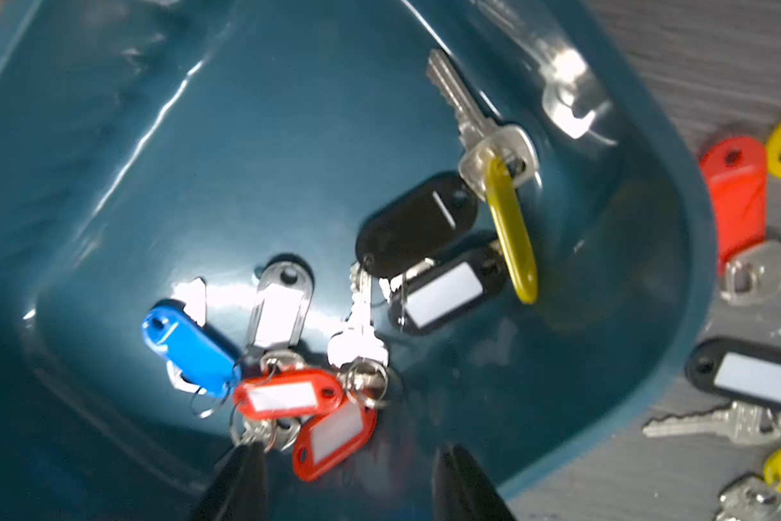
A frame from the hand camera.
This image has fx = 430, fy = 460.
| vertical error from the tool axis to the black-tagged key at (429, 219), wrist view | up: 1.5 centimeters |
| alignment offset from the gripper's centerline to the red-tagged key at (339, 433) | left: 1.1 centimeters, down: 7.2 centimeters |
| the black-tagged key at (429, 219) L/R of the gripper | right |
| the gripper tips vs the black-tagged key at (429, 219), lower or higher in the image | lower |
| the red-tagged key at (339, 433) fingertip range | 9.7 centimeters |
